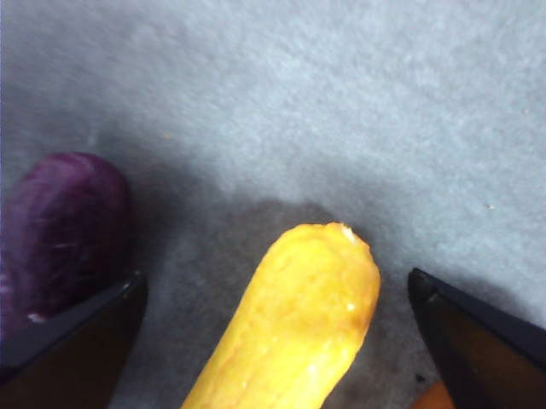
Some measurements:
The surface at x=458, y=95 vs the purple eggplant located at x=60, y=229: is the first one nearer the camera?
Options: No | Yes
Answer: No
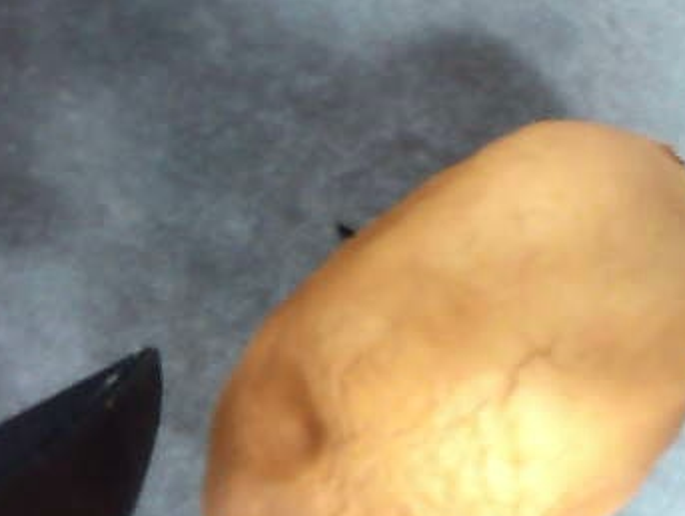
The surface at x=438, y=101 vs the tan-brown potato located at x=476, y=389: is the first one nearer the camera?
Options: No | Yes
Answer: No
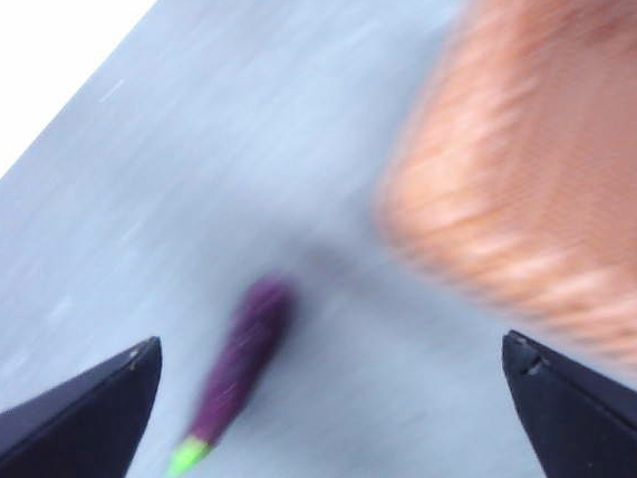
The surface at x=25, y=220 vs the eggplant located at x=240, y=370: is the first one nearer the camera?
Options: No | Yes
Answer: No
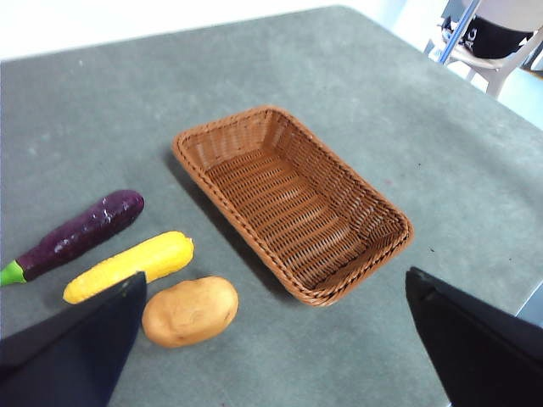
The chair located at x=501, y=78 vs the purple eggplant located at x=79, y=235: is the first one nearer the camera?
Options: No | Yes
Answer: No
